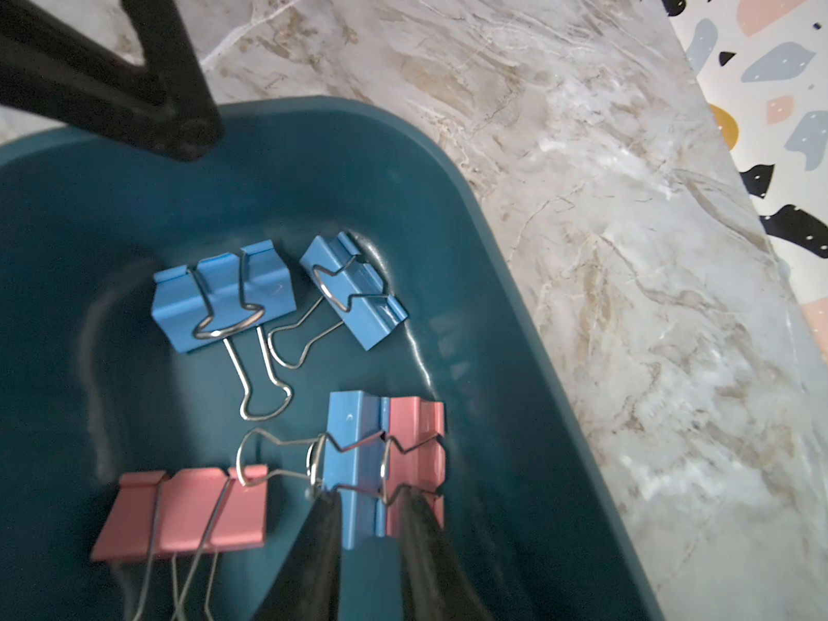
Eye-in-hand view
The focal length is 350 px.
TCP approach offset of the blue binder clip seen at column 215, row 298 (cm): 5.6
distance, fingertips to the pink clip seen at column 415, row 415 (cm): 4.6
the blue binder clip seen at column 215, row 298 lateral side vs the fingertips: left
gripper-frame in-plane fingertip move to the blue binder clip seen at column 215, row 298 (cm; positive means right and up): (-6.0, 3.2)
